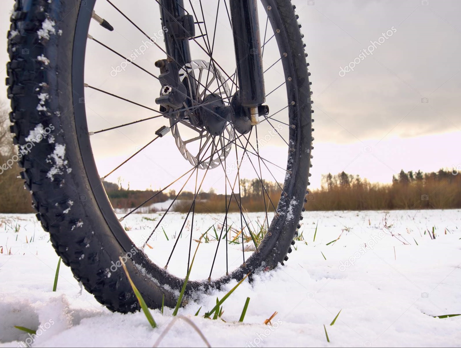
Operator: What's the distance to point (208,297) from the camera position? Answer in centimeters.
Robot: 52.4 centimeters
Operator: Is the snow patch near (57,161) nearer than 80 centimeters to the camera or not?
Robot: yes
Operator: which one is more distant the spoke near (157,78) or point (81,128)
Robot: the spoke near (157,78)
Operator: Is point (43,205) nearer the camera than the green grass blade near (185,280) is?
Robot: yes
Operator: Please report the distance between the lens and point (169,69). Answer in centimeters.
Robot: 57.5 centimeters
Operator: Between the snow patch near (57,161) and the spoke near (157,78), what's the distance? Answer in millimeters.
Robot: 232 millimeters
